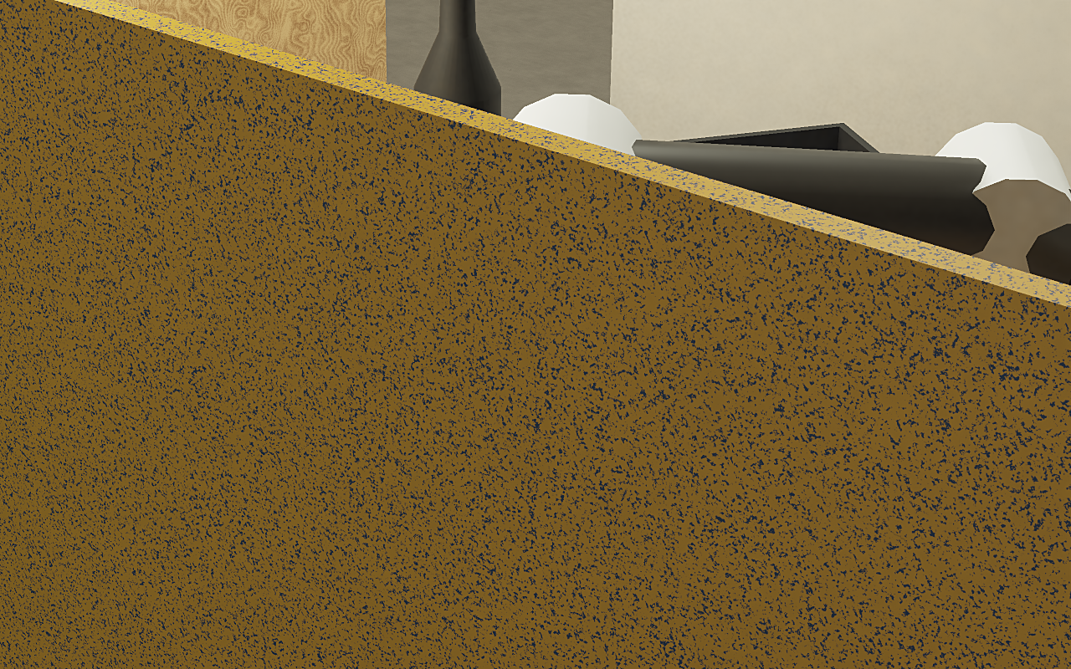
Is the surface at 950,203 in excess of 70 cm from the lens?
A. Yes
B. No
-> A.
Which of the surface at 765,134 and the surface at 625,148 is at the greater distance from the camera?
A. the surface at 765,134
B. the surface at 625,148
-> A.
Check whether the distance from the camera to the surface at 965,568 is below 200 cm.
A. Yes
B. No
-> A.
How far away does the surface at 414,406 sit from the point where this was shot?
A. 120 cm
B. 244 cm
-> A.
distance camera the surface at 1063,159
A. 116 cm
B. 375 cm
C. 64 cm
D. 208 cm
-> D.
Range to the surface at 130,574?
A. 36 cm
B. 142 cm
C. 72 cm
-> B.
